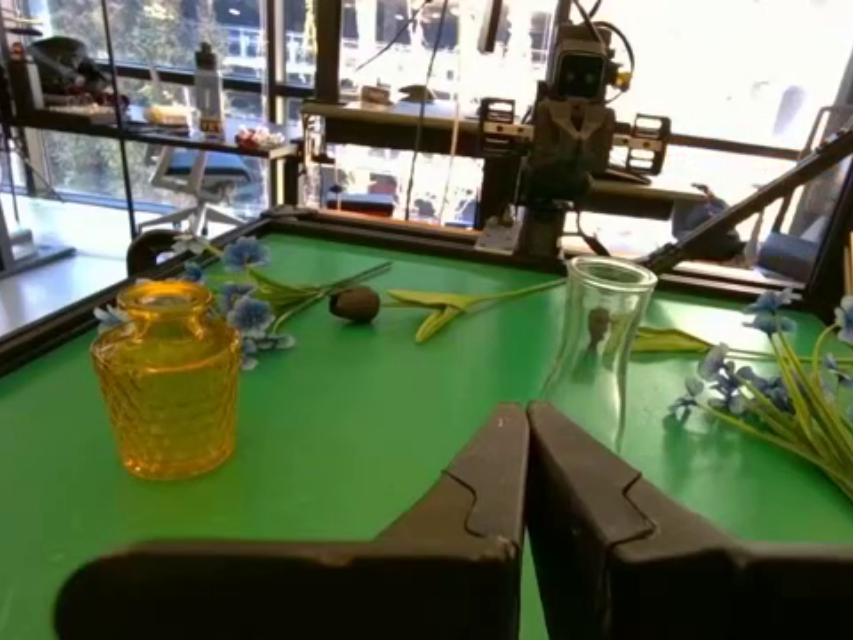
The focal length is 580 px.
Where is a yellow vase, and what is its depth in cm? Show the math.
Location: (167, 358)
Opposite edges: (165, 281), (165, 479)
Apparent size = 479 - 281 = 198 px
True size ≈ 10.8 cm
Distance from the camera = focal length × true size / apparent size = 580 × 10.8 / 198 = 31.6 cm
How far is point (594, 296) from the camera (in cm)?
28.3
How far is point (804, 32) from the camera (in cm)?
303.9
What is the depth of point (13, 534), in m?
0.273
